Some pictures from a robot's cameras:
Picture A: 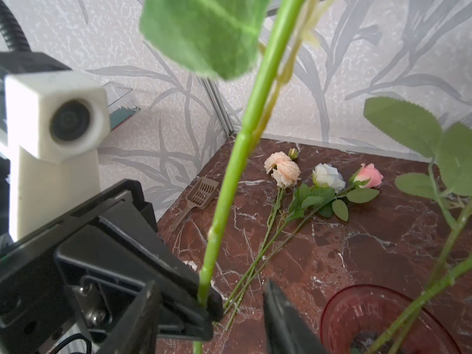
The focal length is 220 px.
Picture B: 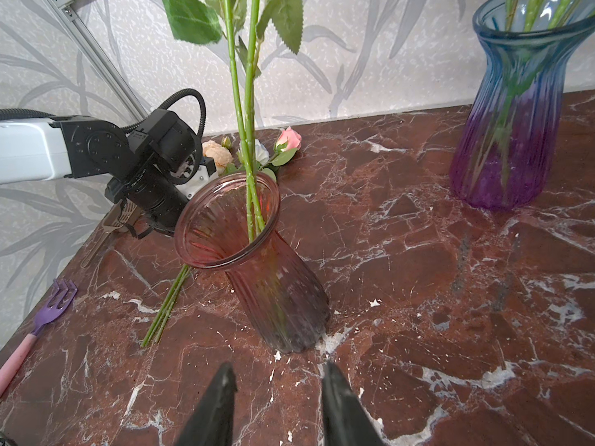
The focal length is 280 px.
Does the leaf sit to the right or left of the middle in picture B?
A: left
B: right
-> A
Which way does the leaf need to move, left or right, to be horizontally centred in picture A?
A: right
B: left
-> B
